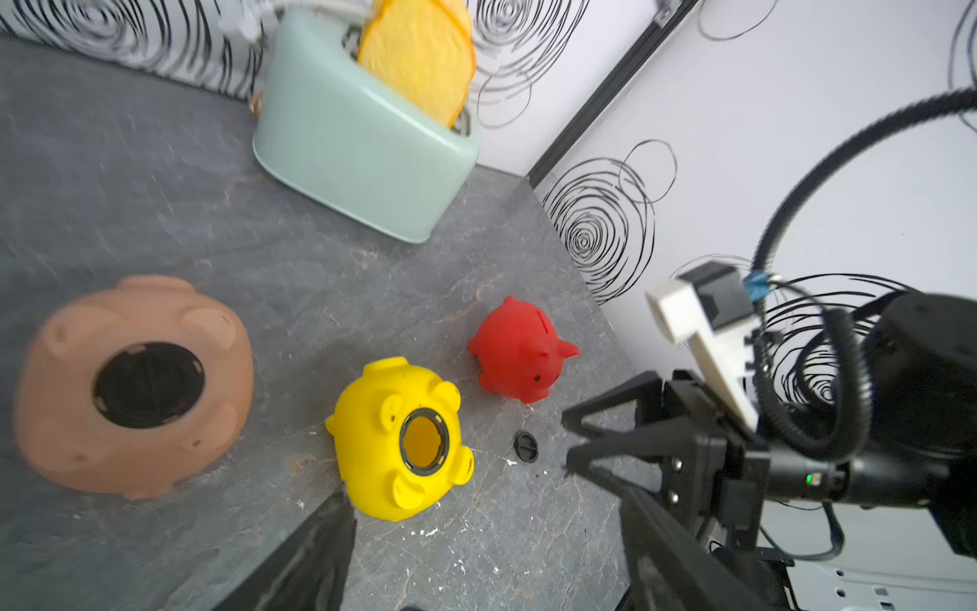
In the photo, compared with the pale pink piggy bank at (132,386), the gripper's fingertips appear lower.
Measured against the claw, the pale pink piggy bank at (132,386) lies left.
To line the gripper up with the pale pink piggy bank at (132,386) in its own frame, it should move 19 cm left and 3 cm down.
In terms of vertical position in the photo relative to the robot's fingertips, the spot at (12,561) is further down.
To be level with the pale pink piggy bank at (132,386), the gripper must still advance 8 cm.
